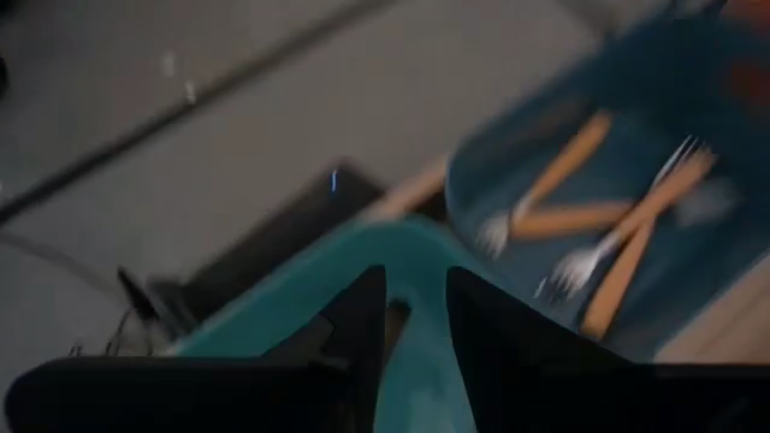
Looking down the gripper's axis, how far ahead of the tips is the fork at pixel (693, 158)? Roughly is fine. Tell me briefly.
About 246 mm along the axis.
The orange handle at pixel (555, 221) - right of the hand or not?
yes
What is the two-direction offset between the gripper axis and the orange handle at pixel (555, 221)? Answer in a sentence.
The gripper should go 134 mm to the right and 60 mm down.
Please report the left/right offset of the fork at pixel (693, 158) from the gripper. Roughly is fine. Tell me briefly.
Should be 261 mm to the right.
